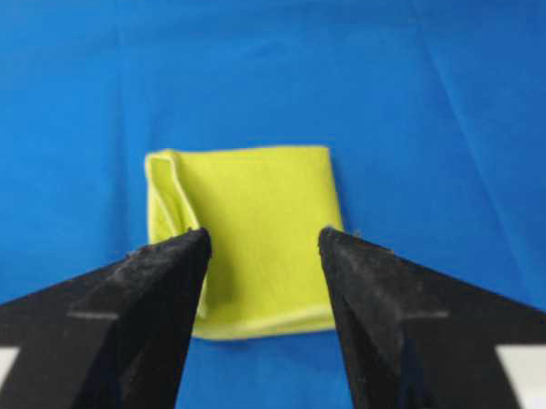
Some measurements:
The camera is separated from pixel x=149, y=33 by 58.3 cm.
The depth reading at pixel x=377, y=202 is 46.1 cm.
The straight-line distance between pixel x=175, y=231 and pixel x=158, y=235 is 2.2 cm.
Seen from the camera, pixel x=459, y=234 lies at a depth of 44.2 cm.
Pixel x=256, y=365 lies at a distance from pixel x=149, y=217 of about 13.4 cm.
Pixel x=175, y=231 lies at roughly 41.1 cm from the camera.
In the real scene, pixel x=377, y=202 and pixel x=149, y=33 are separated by 28.8 cm, point to point.
